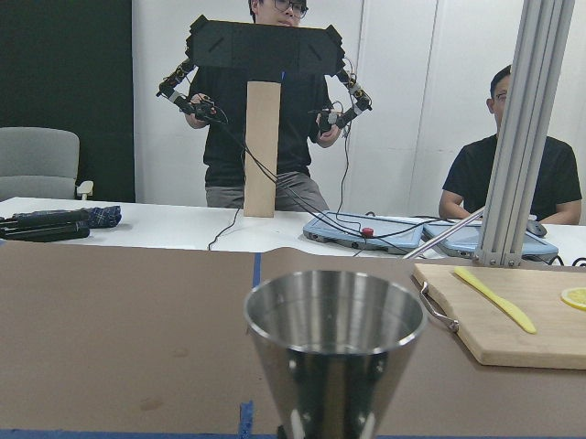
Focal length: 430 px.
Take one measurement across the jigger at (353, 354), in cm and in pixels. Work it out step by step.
Physical span: about 3.7 cm
Opposite edges: (259, 354), (409, 354)
Span in pixels = 409 - 259 = 150 px
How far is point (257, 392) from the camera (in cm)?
36.6
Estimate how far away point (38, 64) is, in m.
2.152
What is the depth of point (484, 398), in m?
0.379
